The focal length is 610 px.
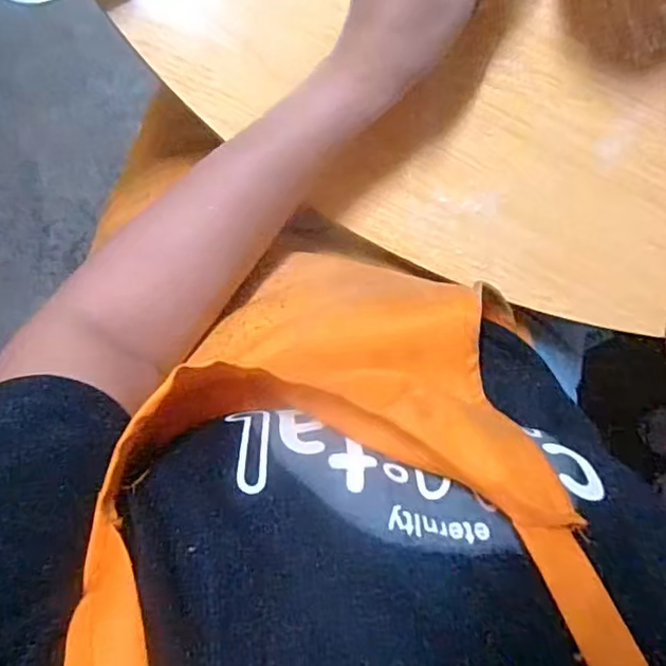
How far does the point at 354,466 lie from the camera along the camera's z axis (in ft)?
0.760

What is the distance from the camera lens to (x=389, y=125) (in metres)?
0.368

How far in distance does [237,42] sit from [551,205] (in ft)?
0.728

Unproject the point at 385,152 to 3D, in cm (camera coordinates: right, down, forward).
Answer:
(3.3, -11.4, 37.3)

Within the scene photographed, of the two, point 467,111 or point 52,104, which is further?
point 52,104

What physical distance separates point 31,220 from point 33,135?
166 mm

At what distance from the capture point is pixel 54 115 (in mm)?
1073

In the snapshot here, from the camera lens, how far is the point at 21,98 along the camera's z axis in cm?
106.1

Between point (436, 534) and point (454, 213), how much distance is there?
220 mm

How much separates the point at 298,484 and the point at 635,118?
0.305 m

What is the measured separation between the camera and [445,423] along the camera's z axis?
9.92 inches

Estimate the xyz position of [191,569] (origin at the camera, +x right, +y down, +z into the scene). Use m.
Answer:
(-0.042, 0.068, 0.186)

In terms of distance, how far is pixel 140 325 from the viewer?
0.986 ft

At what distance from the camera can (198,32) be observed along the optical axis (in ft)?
1.172

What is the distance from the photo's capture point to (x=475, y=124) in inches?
14.58

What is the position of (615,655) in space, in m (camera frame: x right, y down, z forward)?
(0.077, 0.087, 0.192)

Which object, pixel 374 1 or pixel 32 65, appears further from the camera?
pixel 32 65

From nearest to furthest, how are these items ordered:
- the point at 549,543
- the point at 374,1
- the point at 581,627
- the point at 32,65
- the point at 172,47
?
1. the point at 581,627
2. the point at 549,543
3. the point at 374,1
4. the point at 172,47
5. the point at 32,65

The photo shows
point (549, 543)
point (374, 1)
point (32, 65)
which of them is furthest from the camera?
point (32, 65)

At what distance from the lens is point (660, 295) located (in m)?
0.393

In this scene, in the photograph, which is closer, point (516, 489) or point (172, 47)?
point (516, 489)

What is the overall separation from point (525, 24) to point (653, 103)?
0.089m

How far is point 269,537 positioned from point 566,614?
0.296 feet
